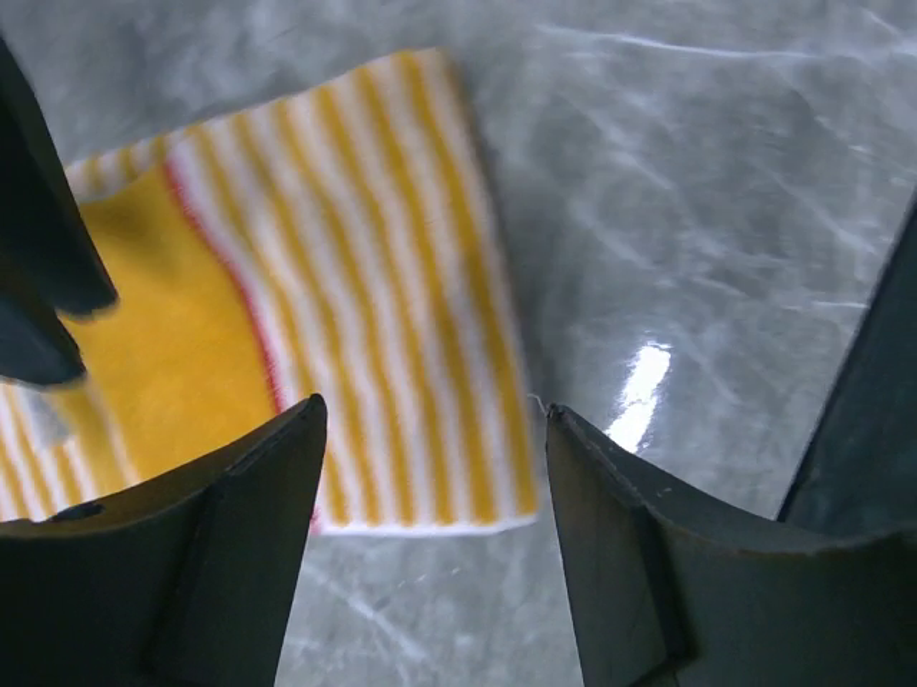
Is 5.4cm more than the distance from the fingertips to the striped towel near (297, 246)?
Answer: no
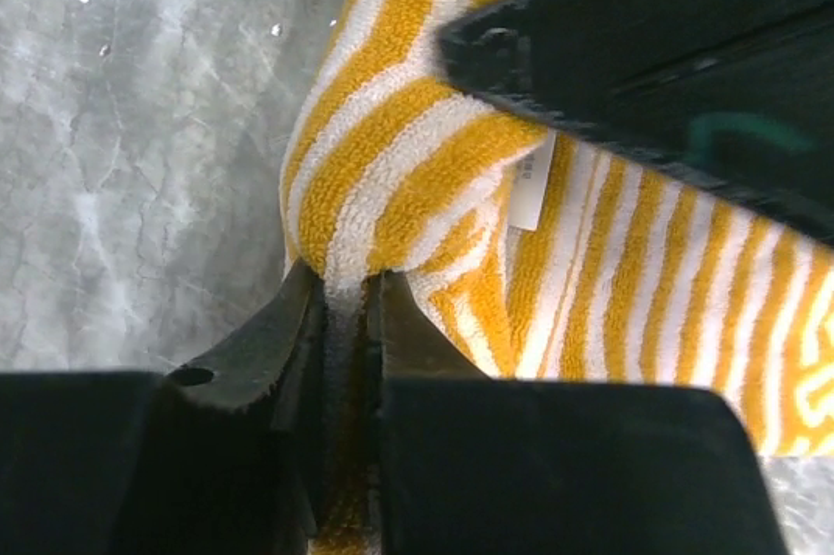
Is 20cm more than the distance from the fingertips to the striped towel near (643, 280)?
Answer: yes
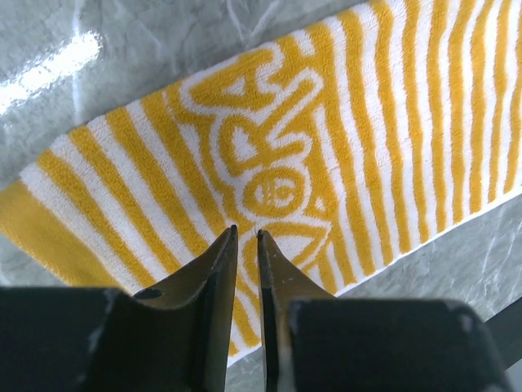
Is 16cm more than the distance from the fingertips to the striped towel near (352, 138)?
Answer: yes
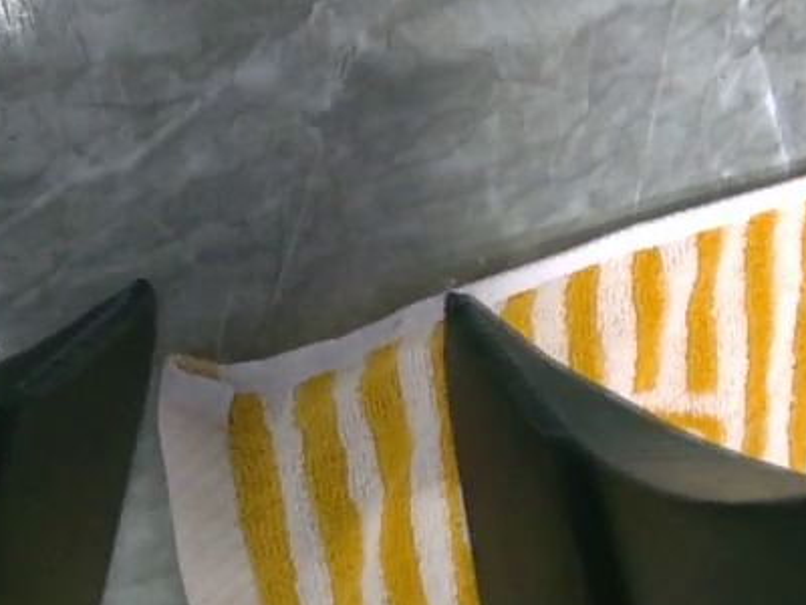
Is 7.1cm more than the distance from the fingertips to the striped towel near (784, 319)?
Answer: no
